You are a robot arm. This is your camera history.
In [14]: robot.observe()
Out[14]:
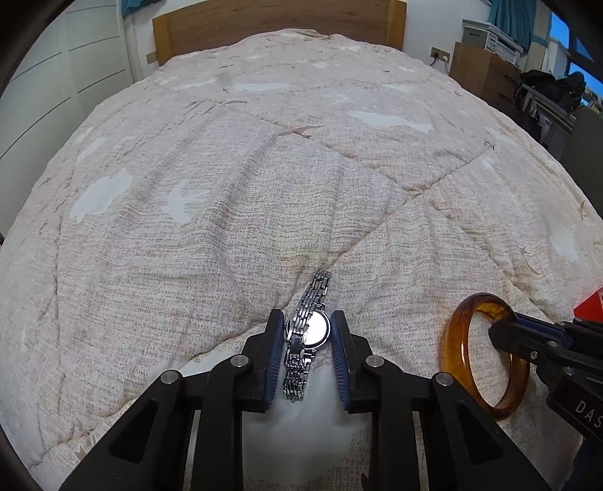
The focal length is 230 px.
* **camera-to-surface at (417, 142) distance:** 224 mm
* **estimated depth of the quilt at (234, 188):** 158 mm
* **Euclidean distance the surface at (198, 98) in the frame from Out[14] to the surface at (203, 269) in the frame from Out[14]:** 414 mm
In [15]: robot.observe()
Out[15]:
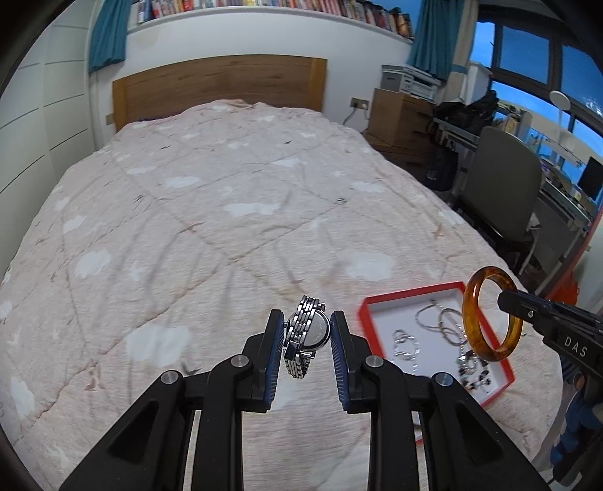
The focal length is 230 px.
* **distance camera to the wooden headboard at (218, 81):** 1151 mm
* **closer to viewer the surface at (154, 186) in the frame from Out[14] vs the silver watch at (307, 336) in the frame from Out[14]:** The silver watch at (307, 336) in the frame from Out[14]
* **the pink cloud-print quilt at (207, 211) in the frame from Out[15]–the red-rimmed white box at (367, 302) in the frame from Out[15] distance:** 382 mm
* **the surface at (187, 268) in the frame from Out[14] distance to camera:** 119 mm
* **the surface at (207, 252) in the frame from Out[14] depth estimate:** 126 mm
